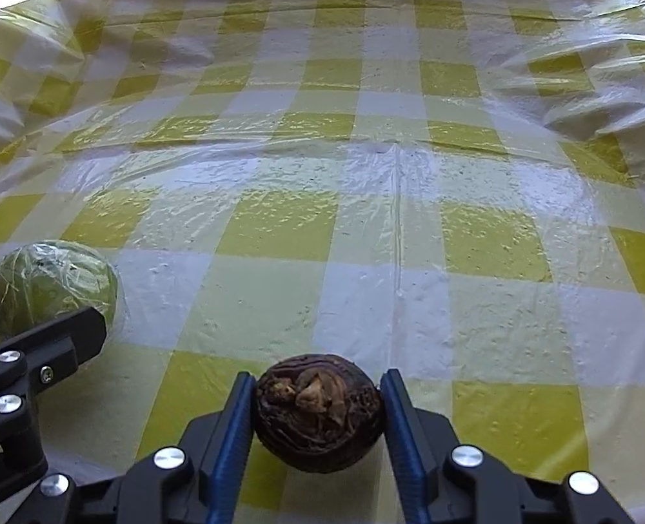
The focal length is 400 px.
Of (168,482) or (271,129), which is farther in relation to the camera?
(271,129)

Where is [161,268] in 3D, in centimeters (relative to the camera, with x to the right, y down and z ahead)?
(-8.0, 0.3, 18.8)

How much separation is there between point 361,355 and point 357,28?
373mm

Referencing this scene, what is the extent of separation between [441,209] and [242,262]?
0.110m

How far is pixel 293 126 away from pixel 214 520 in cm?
27.1

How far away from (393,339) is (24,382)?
0.428ft

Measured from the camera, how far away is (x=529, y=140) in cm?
27.2

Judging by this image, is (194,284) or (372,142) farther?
(372,142)

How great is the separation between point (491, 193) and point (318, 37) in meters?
0.277

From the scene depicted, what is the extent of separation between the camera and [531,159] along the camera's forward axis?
0.252 metres

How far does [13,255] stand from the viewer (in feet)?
0.397

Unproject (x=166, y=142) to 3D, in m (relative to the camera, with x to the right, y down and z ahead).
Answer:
(-0.121, -0.095, 0.284)

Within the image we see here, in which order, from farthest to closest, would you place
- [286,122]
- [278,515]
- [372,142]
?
[286,122], [372,142], [278,515]

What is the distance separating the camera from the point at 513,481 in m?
0.065

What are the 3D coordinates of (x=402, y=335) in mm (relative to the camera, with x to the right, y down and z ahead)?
(32, 29, 156)

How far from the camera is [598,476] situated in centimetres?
10.5

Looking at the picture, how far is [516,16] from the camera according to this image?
0.353 meters

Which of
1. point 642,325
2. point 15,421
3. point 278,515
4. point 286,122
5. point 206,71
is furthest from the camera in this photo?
point 206,71

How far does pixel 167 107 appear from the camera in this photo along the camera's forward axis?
1.115 feet

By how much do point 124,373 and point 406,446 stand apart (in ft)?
0.396

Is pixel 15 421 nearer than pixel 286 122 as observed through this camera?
Yes

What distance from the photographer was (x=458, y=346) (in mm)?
150

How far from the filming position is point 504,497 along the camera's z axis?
60 millimetres
